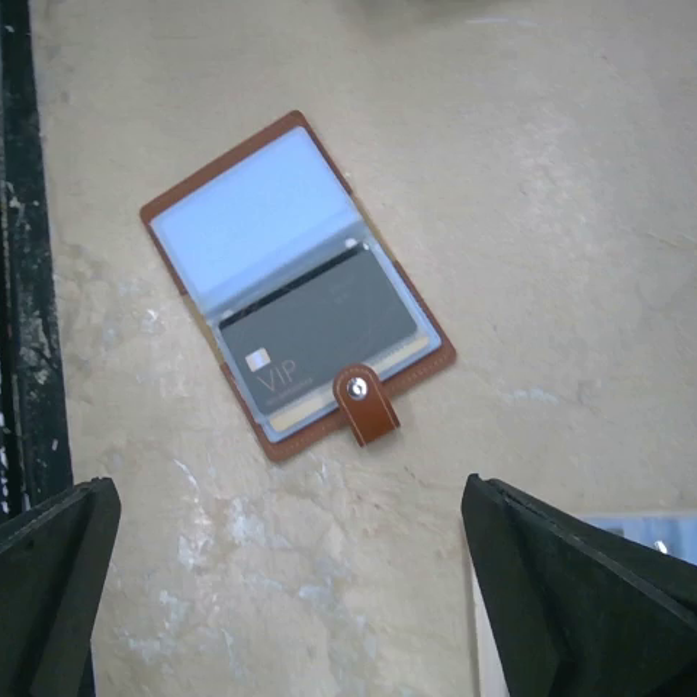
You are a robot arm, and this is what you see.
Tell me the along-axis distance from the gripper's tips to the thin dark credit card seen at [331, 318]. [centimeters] 14.3 cm
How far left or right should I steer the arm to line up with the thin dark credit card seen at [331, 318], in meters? right 0.018 m
